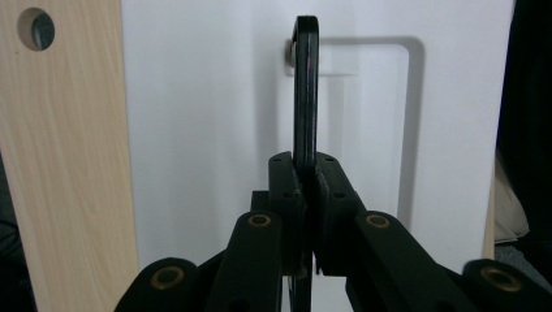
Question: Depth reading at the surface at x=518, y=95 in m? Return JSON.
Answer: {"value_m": 0.340}

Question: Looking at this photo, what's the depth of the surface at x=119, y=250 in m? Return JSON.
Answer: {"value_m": 0.373}

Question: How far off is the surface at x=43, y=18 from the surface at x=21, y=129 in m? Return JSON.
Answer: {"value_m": 0.142}

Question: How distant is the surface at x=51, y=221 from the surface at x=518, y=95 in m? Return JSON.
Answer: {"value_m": 0.622}

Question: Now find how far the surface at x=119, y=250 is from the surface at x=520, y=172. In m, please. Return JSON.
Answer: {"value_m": 0.543}

